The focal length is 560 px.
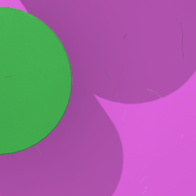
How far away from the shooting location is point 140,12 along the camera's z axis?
256mm

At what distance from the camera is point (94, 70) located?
0.839ft

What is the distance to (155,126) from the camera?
259mm

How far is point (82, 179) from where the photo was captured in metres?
0.26

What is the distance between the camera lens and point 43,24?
0.21m
